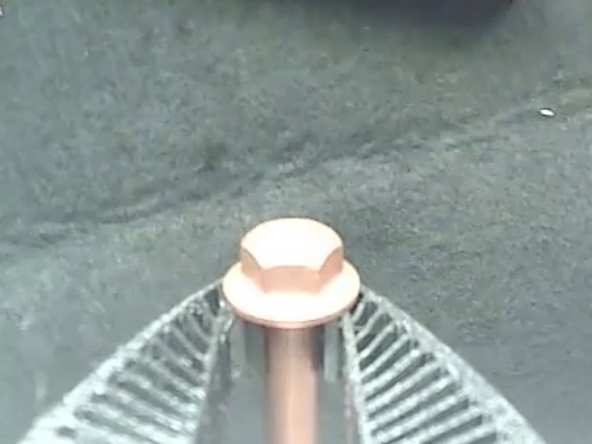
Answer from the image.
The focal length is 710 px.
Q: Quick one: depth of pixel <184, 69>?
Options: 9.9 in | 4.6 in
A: 9.9 in
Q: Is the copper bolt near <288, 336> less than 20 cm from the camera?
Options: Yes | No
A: Yes
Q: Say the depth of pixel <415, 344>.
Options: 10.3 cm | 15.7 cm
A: 10.3 cm
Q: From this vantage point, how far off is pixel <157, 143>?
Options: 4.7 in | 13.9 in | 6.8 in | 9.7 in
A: 9.7 in
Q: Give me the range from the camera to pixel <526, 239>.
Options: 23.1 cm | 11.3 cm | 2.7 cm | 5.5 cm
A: 23.1 cm
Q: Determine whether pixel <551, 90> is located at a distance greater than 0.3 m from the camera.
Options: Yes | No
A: No
